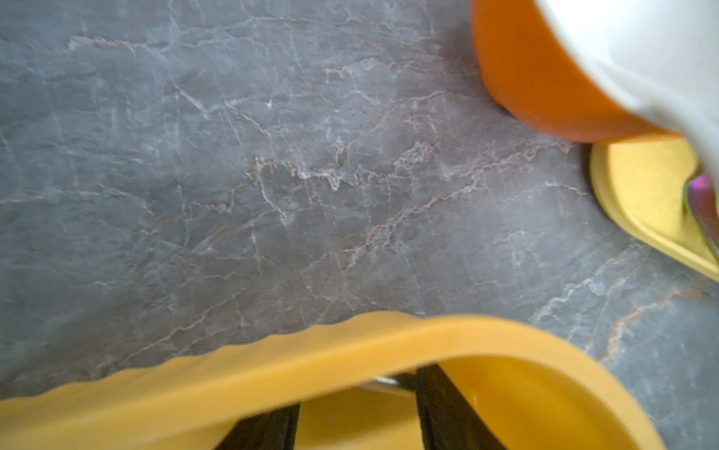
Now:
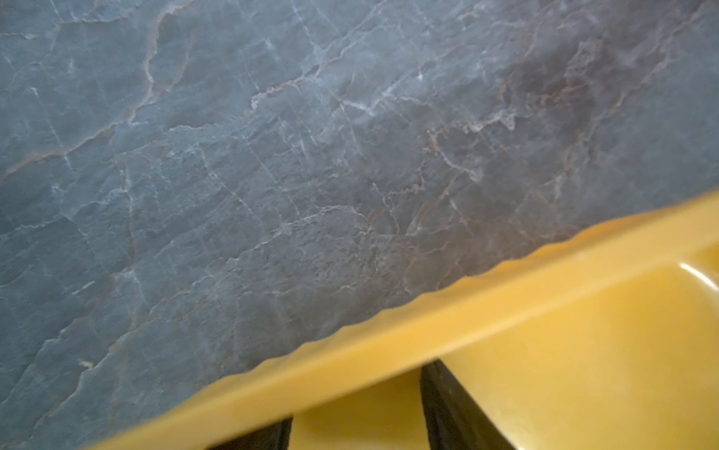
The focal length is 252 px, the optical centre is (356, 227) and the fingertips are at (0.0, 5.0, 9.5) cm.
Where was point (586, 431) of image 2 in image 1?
out of view
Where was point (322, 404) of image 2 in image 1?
out of view
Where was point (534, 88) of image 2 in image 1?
[366, 162]
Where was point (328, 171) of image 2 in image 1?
[132, 154]
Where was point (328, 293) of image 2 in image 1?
[75, 284]
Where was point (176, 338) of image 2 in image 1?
out of view
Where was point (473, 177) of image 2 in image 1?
[283, 220]
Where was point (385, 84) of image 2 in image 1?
[231, 95]
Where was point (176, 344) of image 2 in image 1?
out of view
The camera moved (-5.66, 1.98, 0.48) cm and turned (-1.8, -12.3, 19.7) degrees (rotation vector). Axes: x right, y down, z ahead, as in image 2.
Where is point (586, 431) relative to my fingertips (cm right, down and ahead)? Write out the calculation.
Same point in image 1: out of view, so can't triangulate
Estimated depth ≈ 9.0 cm
Right of the camera ≈ 8.2 cm
Down from the camera ≈ 6.8 cm
From the fingertips = (right, down, depth) - fingertips = (8.2, 6.8, 9.0) - (0.0, 5.0, 9.5) = (8.2, 1.8, -0.5) cm
If I closed now, would that point be between the fingertips? no
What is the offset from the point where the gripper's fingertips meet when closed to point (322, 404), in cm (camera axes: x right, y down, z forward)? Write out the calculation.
Same point in image 1: out of view, so can't triangulate
Estimated depth ≈ 9.4 cm
Right of the camera ≈ -1.3 cm
Down from the camera ≈ 6.2 cm
From the fingertips = (right, down, depth) - fingertips = (-1.3, 6.2, 9.4) - (0.0, 5.0, 9.5) = (-1.3, 1.2, -0.1) cm
If I closed now, would that point be between the fingertips? yes
